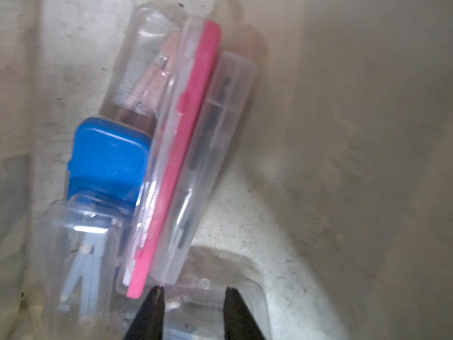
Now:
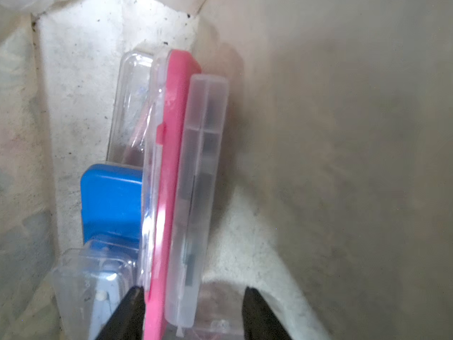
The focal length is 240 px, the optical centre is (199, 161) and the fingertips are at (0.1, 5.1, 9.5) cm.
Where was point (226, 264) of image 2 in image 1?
[209, 231]
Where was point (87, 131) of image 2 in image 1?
[81, 79]
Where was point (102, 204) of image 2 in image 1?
[94, 160]
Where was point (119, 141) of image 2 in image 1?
[116, 97]
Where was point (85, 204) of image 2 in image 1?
[76, 157]
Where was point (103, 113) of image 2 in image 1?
[101, 64]
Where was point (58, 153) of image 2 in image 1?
[46, 96]
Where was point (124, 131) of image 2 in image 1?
[122, 88]
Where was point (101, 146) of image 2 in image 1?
[94, 98]
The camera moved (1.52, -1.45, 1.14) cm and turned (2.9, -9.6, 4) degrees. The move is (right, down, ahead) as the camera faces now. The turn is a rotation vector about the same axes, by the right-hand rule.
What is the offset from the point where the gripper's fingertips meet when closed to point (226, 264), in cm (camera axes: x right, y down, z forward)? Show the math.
In image 1: (209, 231)
Lens distortion: small, but non-square pixels can throw off triangulation
Depth ≈ 13.1 cm
Right of the camera ≈ 1.5 cm
Down from the camera ≈ 5.2 cm
Offset = (right, down, depth) − fingertips = (1.5, 5.2, 13.1) − (0.1, 5.1, 9.5) = (1.4, 0.1, 3.6) cm
Between the fingers? no
